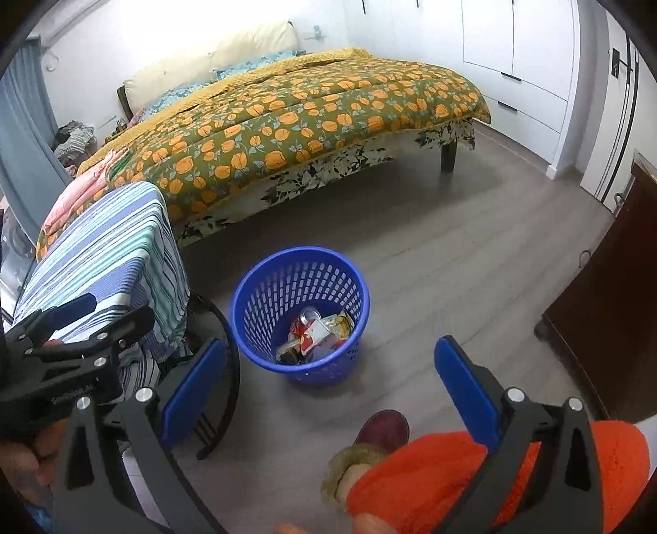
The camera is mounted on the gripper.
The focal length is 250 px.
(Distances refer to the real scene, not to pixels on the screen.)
Prompt: how far away is point (362,408) from point (251,404)
Reply in plain English.
Response: The real-world distance between point (251,404) and point (362,408) is approximately 284 millimetres.

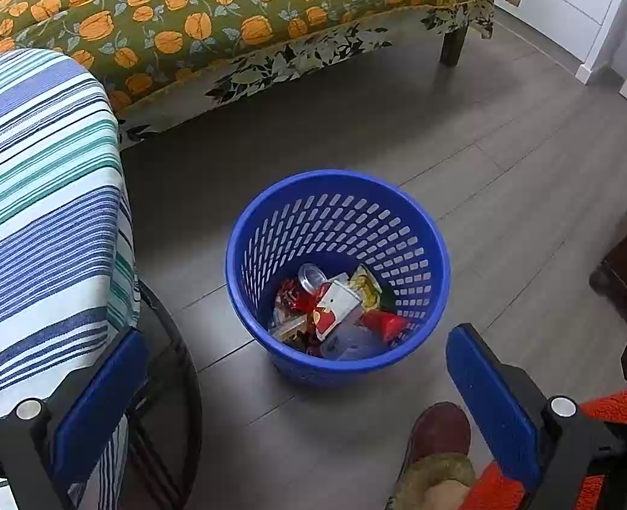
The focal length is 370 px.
Prompt: how far away is the grey plank floor located at (511,164) from the small carton located at (338,306)
Reply in plain English.
Response: The real-world distance between the small carton located at (338,306) and the grey plank floor located at (511,164) is approximately 673 millimetres.

